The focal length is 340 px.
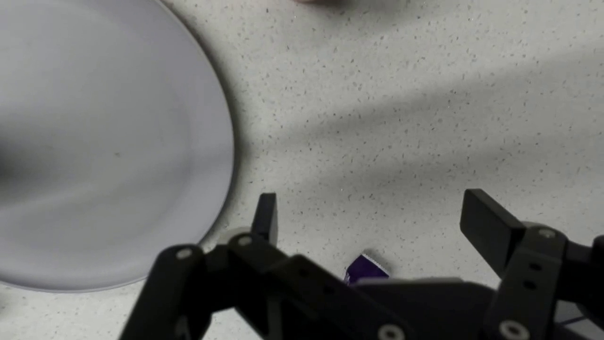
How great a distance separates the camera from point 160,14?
23.5cm

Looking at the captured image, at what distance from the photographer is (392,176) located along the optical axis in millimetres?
316

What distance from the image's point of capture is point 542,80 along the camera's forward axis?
0.30 m

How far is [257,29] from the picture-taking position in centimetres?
25.5

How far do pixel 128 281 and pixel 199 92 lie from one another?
0.18 meters

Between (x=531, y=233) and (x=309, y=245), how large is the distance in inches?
9.26

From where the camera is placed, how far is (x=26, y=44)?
23.6cm

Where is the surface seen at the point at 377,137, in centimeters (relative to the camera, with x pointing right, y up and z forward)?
(6.3, 2.5, 29.9)

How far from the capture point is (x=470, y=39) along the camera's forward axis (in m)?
0.28

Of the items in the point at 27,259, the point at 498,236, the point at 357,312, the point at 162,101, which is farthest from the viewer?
the point at 27,259

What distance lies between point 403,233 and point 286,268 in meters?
0.27

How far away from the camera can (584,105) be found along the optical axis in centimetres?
31.4

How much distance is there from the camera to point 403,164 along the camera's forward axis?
312 mm

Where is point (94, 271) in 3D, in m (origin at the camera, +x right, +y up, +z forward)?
(-0.184, -0.092, 0.300)

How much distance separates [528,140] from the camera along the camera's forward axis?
0.32 metres

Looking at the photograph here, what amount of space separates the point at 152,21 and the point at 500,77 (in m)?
0.28

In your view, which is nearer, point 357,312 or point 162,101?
point 357,312

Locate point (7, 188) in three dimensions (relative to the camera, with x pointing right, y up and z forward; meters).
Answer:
(-0.232, -0.017, 0.268)

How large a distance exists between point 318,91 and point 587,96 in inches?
9.66

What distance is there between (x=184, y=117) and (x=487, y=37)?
0.25 meters

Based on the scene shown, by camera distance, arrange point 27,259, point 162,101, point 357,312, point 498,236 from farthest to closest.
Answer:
point 27,259
point 162,101
point 498,236
point 357,312

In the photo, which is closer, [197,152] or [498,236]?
[498,236]
